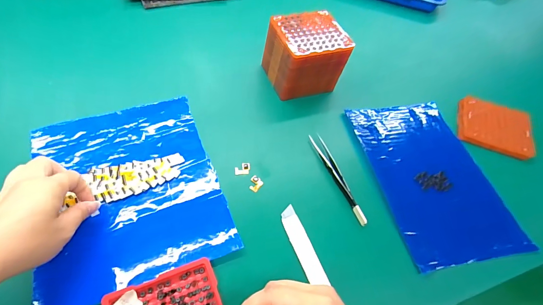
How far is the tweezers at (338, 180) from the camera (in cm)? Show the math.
Opposite edges: (310, 135), (365, 225)
Actual size parallel to the image plane: about 12.7 cm
Size in pixels = sqrt((365 - 310)^2 + (225 - 135)^2) = 105 px
Focal length: about 300 px
Depth = focal length * actual size / size in pixels = 300 * 12.7 / 105 = 36.3 cm
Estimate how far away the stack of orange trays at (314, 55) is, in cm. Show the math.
Opposite edges: (263, 53), (351, 52)
Actual size parallel to the image plane: about 12.6 cm
Size in pixels = sqrt((351 - 263)^2 + (53 - 52)^2) = 88 px
Depth = focal length * actual size / size in pixels = 300 * 12.6 / 88 = 43.0 cm
